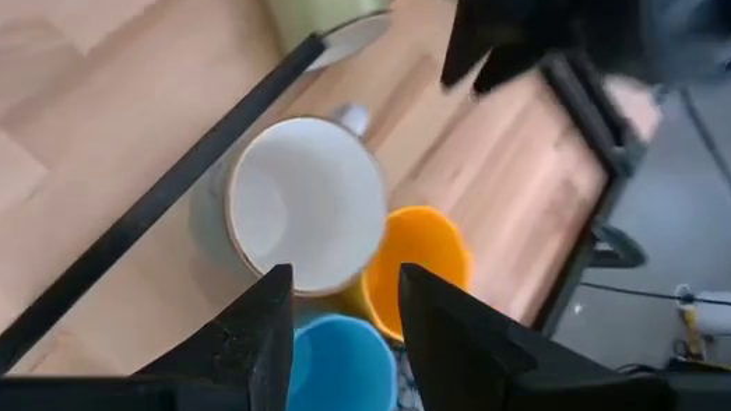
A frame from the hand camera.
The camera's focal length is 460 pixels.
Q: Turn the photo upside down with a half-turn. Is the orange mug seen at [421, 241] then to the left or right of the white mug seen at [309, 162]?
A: Left.
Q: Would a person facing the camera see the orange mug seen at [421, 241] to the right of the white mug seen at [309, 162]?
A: No.
